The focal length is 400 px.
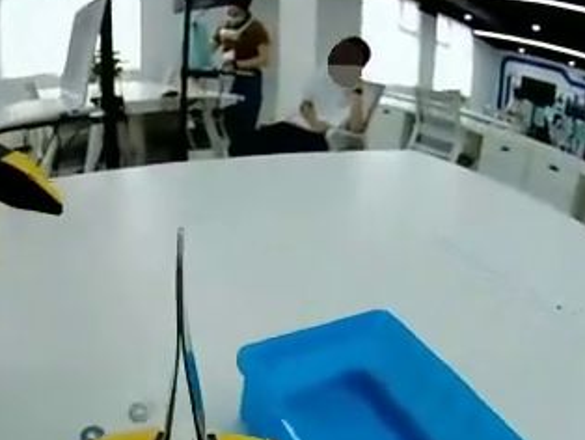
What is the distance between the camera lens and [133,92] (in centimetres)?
231.2

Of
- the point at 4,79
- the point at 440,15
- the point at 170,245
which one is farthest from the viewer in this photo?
the point at 440,15

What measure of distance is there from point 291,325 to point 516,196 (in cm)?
84.5

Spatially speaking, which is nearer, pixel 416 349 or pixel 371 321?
pixel 416 349

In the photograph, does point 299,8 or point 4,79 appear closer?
point 4,79

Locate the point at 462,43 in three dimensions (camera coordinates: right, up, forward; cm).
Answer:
(330.4, 312.5, 623.4)

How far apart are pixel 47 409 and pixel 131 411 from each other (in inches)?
2.24

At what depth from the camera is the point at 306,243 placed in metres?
0.48

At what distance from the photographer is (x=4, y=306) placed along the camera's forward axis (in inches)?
10.85

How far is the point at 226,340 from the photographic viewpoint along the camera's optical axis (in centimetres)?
29.9

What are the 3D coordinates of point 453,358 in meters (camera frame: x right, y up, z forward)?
(0.150, -0.116, 0.316)

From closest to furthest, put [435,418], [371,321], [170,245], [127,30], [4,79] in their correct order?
[435,418] < [371,321] < [170,245] < [4,79] < [127,30]

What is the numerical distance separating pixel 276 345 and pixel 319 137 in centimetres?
208.4

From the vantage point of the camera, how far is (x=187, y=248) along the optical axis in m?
0.43

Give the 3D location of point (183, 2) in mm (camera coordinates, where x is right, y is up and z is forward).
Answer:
(-480, 1115, 1736)

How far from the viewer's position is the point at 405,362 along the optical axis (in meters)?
0.25

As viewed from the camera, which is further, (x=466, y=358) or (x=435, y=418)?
(x=466, y=358)

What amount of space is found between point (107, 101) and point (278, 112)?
3.86 meters

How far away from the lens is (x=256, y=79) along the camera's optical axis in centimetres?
253.4

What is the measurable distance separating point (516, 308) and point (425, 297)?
128 mm

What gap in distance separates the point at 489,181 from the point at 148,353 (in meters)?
1.00

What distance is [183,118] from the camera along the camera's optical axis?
6.398 ft

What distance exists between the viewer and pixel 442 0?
5.38 meters
